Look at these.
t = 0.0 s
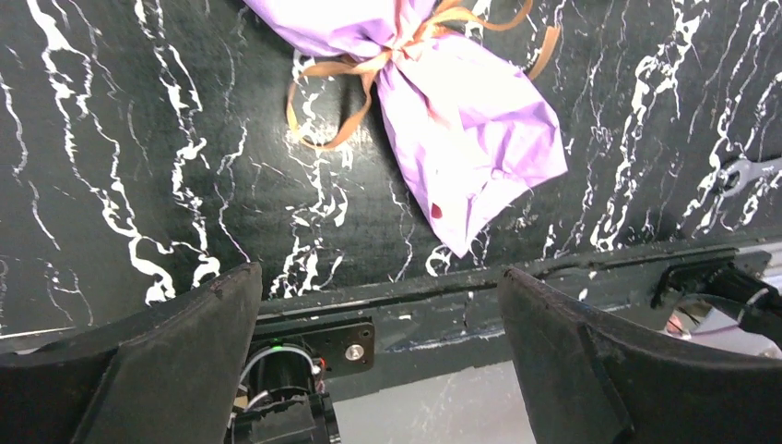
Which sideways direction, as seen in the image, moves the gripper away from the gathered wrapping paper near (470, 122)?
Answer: left
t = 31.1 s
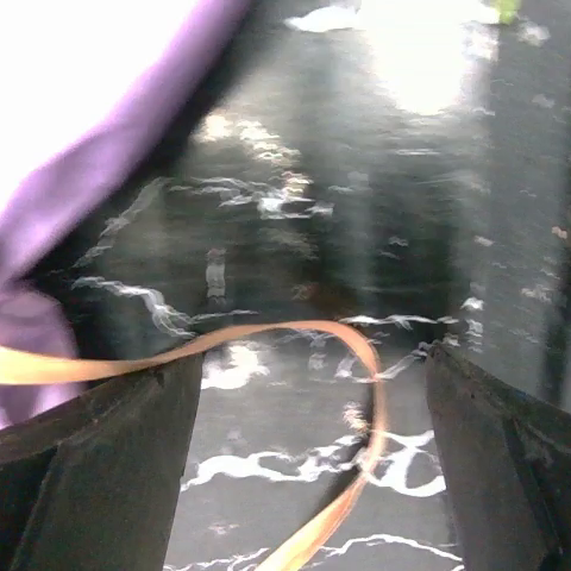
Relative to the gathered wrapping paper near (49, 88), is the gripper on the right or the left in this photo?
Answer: right
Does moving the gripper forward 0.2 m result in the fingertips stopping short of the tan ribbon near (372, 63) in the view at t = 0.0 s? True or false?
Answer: false
